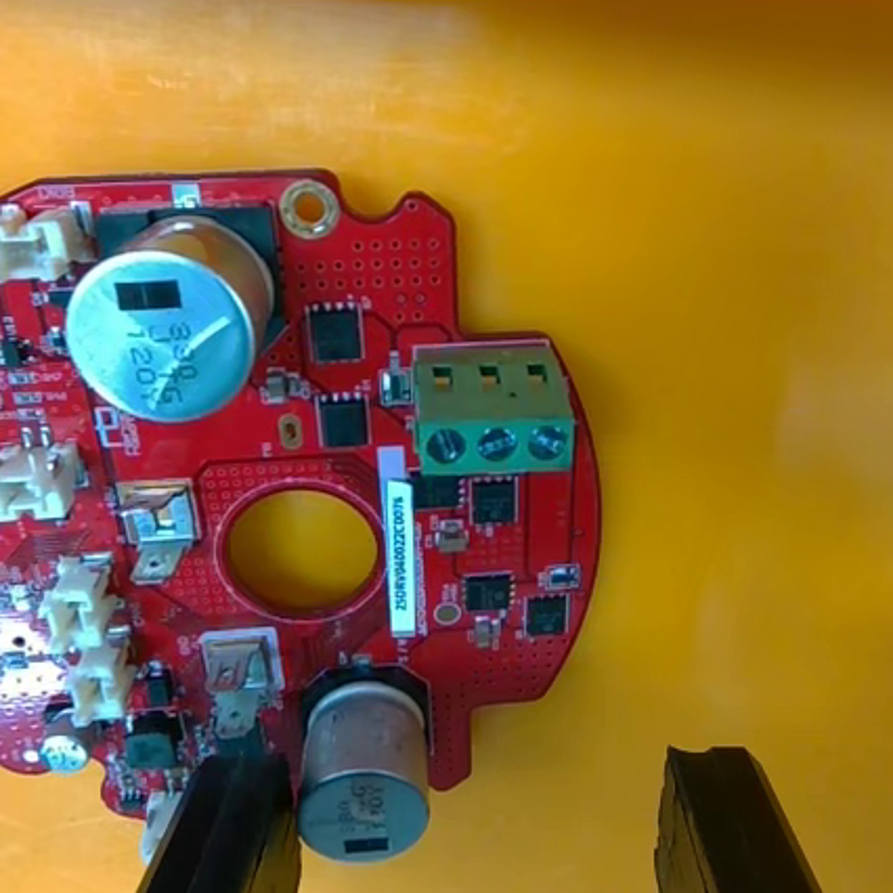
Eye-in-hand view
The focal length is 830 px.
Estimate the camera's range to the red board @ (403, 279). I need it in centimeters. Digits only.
9.1
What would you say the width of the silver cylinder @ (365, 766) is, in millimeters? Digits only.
15
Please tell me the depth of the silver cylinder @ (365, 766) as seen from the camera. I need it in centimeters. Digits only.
9.8
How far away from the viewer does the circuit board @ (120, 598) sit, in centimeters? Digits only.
10.1
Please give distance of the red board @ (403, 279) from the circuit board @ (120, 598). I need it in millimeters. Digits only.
53
